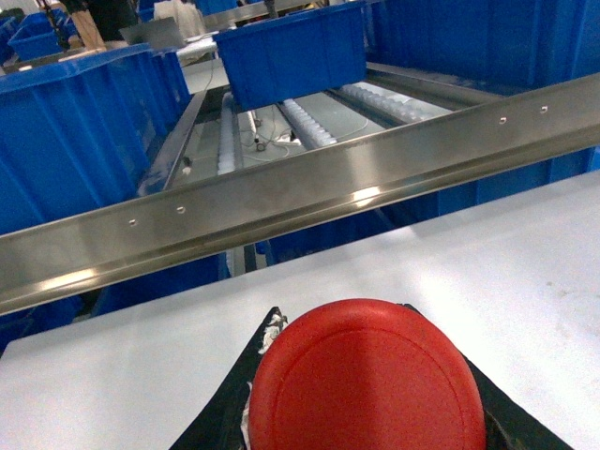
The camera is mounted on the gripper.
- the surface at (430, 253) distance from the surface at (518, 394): 21.2 centimeters
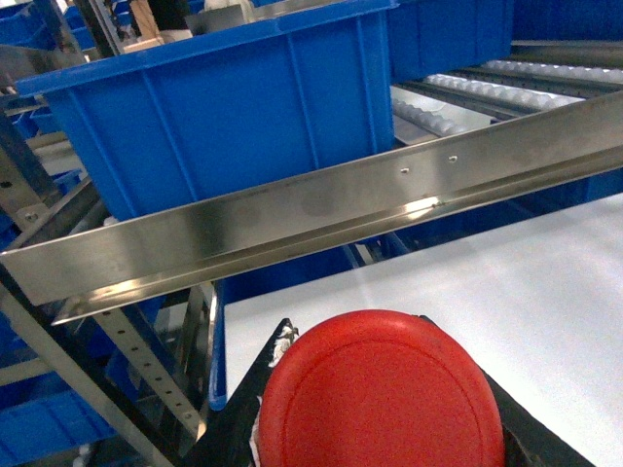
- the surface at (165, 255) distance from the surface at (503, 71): 79.5 centimeters
